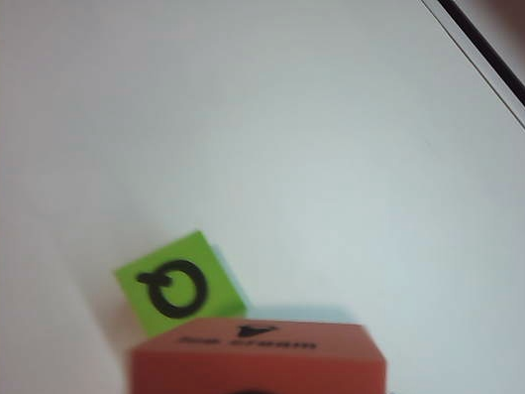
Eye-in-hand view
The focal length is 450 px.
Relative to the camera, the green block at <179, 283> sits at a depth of 24 centimetres.
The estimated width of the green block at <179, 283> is 5 centimetres.
